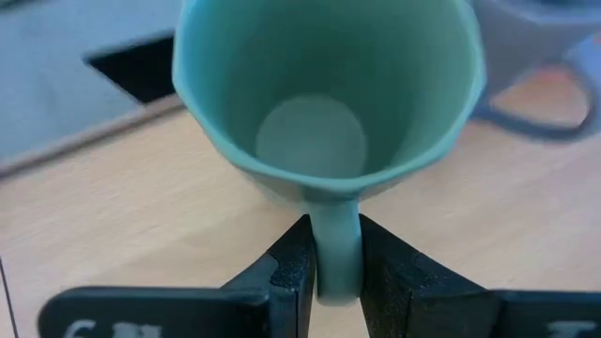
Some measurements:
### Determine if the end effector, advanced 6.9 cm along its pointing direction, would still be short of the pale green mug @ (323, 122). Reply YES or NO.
NO

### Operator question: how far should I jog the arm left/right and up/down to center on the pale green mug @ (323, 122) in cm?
left: 0.1, then up: 3.1

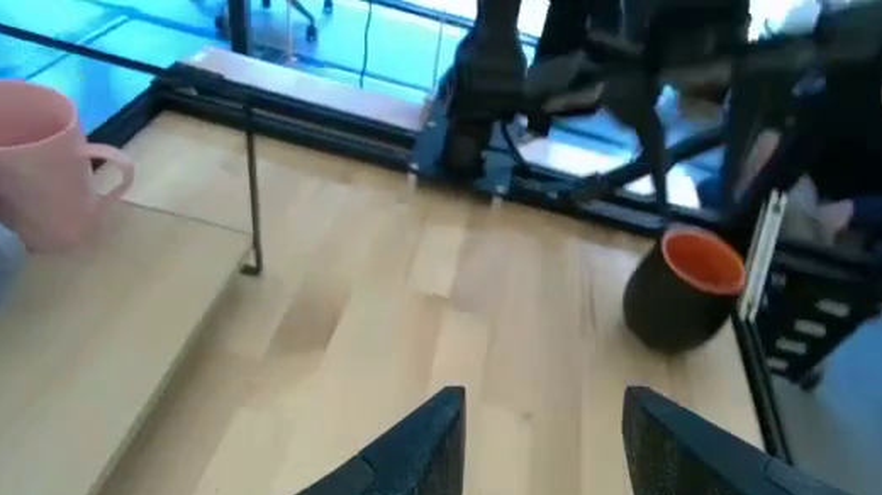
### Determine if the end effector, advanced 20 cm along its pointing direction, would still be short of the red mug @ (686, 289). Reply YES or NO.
YES

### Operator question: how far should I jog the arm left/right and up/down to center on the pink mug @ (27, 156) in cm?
left: 32.5, then up: 2.8

